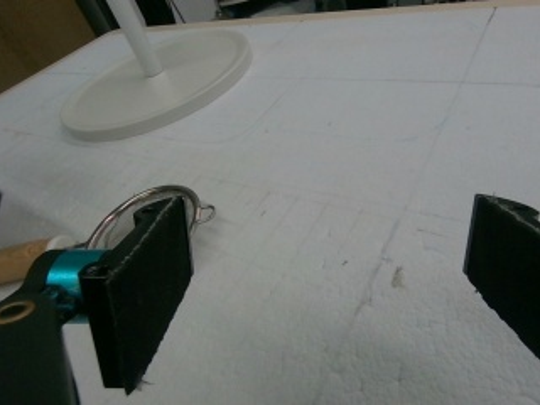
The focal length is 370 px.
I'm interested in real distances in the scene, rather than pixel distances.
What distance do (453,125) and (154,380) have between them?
20.7 centimetres

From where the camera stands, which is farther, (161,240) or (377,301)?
(377,301)

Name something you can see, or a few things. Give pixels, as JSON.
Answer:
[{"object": "ring", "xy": [142, 194]}]

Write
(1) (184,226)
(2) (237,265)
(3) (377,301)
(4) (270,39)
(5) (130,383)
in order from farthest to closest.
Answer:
(4) (270,39) > (2) (237,265) > (3) (377,301) > (1) (184,226) > (5) (130,383)

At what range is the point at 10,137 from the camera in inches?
16.19

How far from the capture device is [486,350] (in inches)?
4.88

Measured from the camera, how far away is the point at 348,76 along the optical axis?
294 mm

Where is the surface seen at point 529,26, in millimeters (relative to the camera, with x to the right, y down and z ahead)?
(202, -138, 272)

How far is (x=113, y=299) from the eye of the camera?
68mm

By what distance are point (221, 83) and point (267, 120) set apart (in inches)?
3.25

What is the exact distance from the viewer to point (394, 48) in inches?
12.15

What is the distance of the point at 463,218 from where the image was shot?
0.17 metres

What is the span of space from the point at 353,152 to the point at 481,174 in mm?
73

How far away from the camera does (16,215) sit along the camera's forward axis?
286mm

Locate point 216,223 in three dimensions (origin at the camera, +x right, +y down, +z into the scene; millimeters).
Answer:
(-30, 12, 213)

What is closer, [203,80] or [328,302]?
[328,302]

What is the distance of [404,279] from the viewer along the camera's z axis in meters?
0.15

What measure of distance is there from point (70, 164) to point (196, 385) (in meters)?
0.25
